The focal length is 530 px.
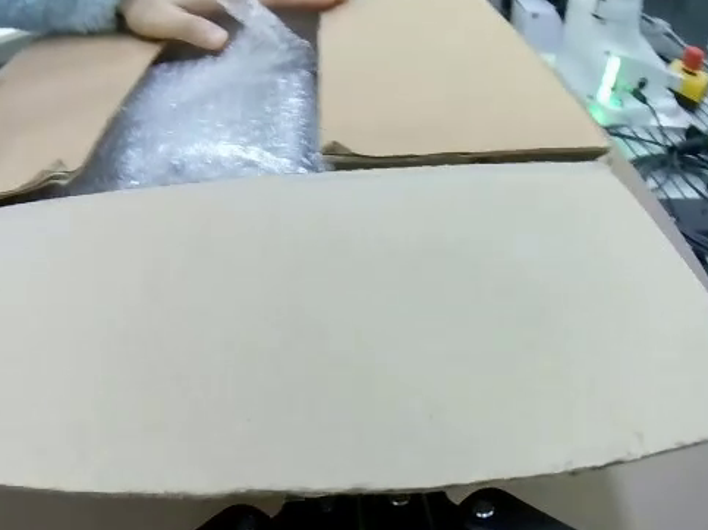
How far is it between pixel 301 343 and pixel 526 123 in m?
0.15

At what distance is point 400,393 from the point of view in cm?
11.3

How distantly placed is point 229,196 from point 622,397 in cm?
13.6

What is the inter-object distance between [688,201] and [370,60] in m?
0.50

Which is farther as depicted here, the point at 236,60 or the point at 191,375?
the point at 236,60

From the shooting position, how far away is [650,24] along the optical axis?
3.37 meters

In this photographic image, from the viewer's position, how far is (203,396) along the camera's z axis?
0.368ft

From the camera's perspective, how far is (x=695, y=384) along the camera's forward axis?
4.33 inches

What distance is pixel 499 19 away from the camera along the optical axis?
1.029ft

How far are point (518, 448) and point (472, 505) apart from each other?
0.050 ft

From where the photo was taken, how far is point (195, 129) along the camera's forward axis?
28.2cm

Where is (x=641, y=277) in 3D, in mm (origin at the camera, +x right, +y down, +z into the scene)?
(84, 3, 140)

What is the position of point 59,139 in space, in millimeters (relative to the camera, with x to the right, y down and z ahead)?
(-140, -62, 223)

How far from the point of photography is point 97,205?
17.6 cm

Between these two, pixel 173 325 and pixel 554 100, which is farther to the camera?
pixel 554 100

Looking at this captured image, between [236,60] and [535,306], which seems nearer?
[535,306]

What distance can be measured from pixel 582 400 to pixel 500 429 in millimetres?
22

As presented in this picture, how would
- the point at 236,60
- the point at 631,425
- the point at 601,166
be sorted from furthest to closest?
the point at 236,60 > the point at 601,166 > the point at 631,425

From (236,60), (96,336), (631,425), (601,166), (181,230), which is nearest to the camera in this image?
(631,425)

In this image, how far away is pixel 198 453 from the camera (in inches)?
3.97

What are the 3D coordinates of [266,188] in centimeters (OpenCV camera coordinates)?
(-3.0, -2.7, 18.2)

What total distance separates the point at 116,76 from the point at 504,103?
217 mm

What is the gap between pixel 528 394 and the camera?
111mm
